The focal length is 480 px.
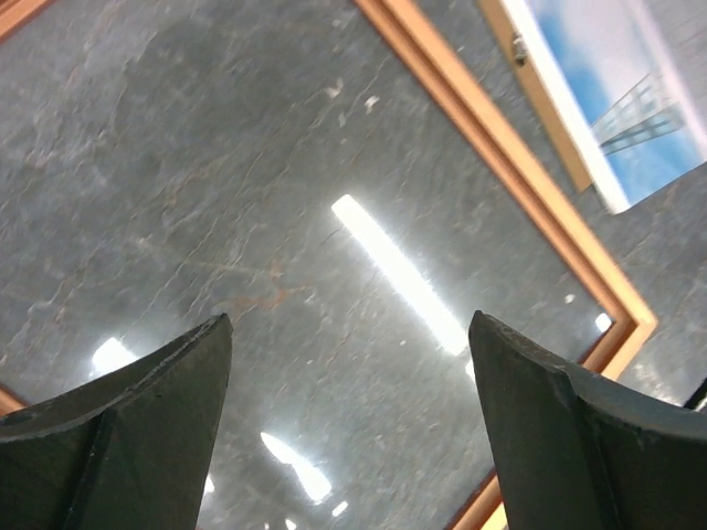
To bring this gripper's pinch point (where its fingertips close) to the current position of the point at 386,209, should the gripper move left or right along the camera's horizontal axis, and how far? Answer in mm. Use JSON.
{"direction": "right", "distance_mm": 22}

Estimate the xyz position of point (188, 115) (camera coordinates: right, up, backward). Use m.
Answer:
(-0.093, 0.084, -0.270)

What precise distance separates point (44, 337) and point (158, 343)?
57 millimetres

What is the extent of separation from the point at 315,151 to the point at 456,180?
0.322ft

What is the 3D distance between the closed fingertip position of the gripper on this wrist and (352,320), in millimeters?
156

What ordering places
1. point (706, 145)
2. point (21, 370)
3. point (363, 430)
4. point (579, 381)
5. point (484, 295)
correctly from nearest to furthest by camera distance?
point (579, 381)
point (21, 370)
point (363, 430)
point (484, 295)
point (706, 145)

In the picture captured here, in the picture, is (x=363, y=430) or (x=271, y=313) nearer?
(x=271, y=313)

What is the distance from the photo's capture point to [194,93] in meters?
0.271

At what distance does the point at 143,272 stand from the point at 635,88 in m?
0.372

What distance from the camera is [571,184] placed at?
1.147ft

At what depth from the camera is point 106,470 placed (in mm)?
72

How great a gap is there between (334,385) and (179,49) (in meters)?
0.218

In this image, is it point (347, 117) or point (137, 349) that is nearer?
point (137, 349)

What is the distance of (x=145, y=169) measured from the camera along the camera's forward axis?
0.265 metres

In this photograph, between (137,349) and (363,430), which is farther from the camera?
(363,430)

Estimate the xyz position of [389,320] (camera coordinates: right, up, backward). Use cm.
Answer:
(2.3, -3.6, -31.2)

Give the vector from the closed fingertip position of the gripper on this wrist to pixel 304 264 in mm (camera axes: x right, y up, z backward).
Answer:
(-29, 19, -145)

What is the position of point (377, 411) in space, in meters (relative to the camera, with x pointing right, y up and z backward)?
(0.016, -0.096, -0.313)

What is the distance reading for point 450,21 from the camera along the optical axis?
31.5 centimetres

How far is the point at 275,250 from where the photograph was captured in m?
0.288

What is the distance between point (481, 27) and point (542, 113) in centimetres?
7.4

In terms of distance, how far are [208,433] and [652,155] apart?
38.7 centimetres

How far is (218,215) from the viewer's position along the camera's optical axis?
0.278 m

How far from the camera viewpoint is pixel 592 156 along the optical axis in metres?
0.351

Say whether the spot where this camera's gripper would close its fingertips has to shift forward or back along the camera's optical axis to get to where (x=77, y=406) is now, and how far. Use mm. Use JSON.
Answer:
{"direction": "back", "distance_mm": 70}

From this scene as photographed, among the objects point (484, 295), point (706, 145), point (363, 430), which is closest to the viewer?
point (363, 430)

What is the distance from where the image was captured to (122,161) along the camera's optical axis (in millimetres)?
262
